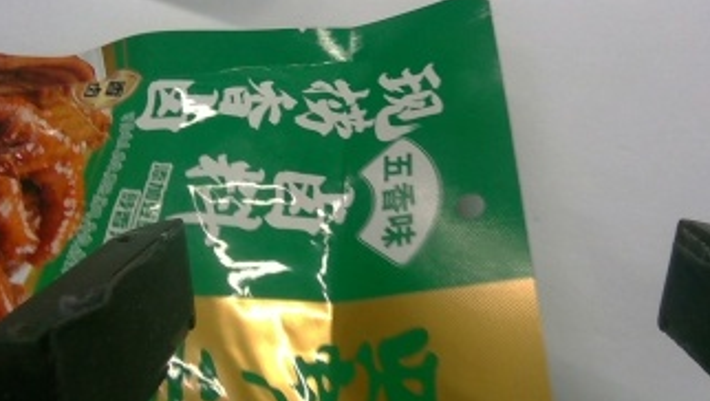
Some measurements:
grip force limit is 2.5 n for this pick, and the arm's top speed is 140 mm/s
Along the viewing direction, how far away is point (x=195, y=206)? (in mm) 142
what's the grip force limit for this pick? 2.5 n
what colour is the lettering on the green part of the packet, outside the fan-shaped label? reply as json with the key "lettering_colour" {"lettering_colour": "white"}
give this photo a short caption shiny food packet near a gripper
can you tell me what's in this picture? a glossy green and gold food packet with chinese writing and a picture of saucy food lies on a pale surface, with dark gripper fingers at the left and right edges.
